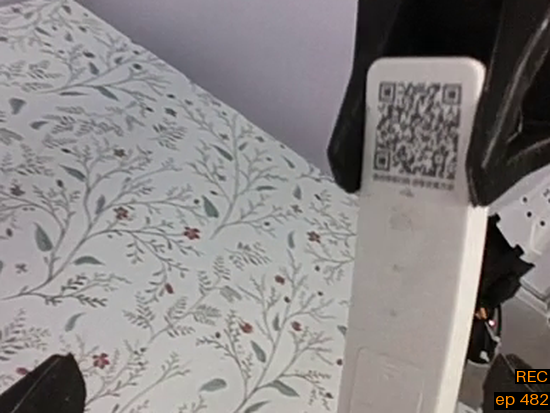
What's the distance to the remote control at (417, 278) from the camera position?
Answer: Estimated at 12.8 cm.
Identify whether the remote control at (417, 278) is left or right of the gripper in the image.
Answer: Should be right.
